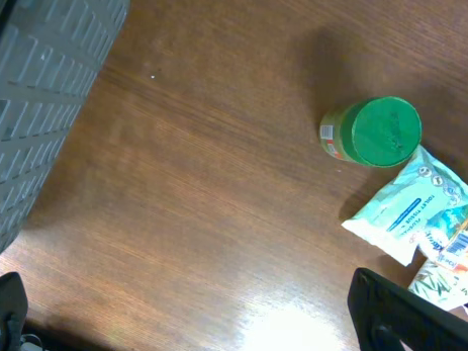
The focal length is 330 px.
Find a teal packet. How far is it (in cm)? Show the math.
Position in the image: (428, 191)
Edge pixels: (378, 246), (451, 171)
Span in the image = sqrt((451 - 378)^2 + (246 - 171)^2) = 105 px
Real span ≈ 11.3 cm
Depth = focal length * real span / span in the image = 330 * 11.3 / 105 = 35.5 cm
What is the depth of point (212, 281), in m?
0.41
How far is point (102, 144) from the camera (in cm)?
38.7
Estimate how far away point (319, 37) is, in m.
0.37
